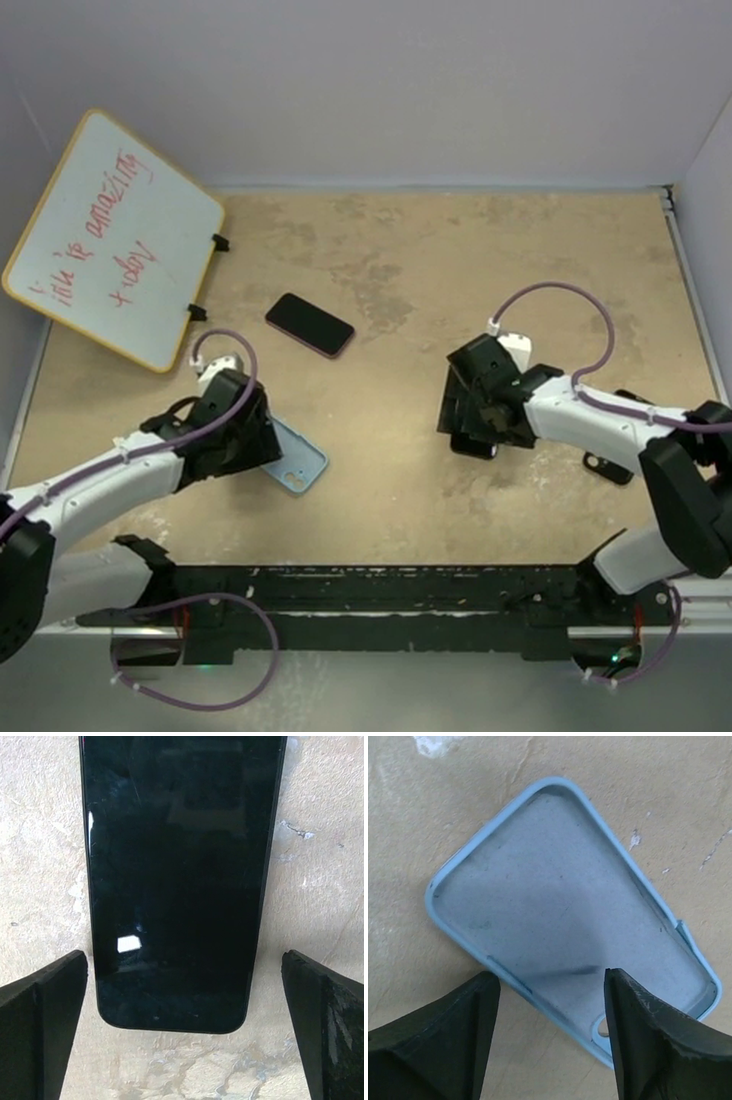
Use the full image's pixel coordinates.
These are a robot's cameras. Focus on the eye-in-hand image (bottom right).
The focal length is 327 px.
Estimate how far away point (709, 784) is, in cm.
14.6
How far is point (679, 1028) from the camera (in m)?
0.080
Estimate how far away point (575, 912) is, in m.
0.150
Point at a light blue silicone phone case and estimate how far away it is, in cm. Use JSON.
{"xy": [561, 888], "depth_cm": 14.4}
